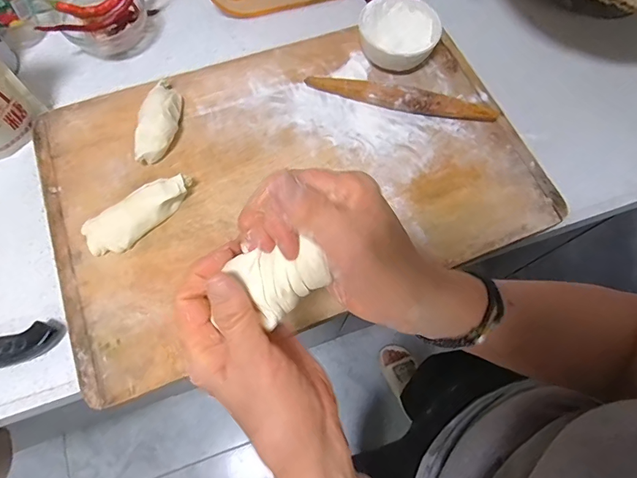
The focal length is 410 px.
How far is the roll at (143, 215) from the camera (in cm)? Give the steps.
Endpoints: (87, 247), (192, 182)
True size: about 14.4 cm
Apparent size = sqrt((192 - 87)^2 + (247 - 182)^2) = 123 px
Depth = focal length * true size / apparent size = 410 * 14.4 / 123 = 48.0 cm
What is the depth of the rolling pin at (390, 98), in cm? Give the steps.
Endpoints: (304, 82), (498, 114)
True size: about 26.6 cm
Apparent size = sqrt((498 - 304)^2 + (114 - 82)^2) = 197 px
Depth = focal length * true size / apparent size = 410 * 26.6 / 197 = 55.4 cm
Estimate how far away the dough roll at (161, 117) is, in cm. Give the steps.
Endpoints: (165, 80), (149, 164)
True size: about 11.1 cm
Apparent size = sqrt((165 - 149)^2 + (164 - 80)^2) = 86 px
Depth = focal length * true size / apparent size = 410 * 11.1 / 86 = 52.9 cm
